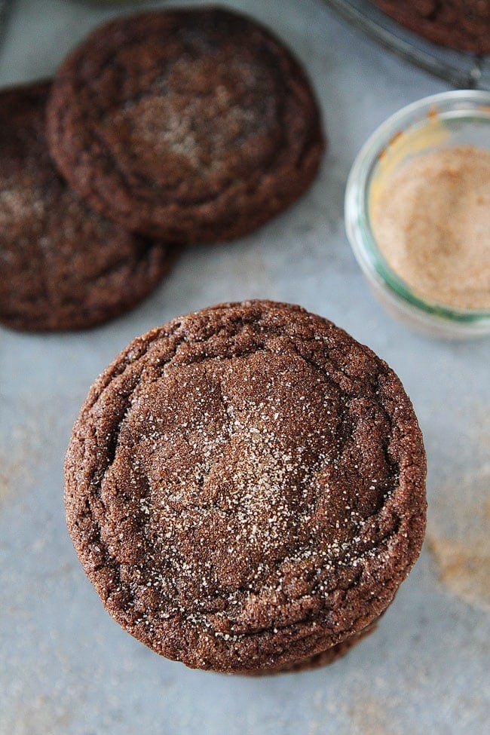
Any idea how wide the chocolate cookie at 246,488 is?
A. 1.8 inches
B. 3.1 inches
B
